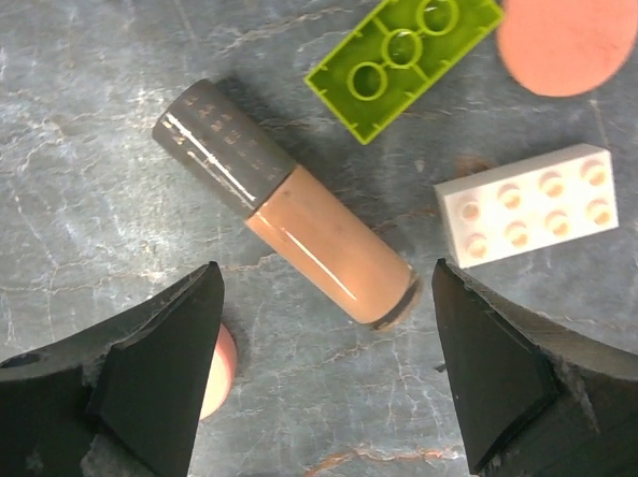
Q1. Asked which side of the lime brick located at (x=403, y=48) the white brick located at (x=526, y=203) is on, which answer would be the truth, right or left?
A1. right

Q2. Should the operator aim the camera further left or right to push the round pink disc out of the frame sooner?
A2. left

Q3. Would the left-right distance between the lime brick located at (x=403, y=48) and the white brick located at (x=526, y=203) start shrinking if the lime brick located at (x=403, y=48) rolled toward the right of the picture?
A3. yes

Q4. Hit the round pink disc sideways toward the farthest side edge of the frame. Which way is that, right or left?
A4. left

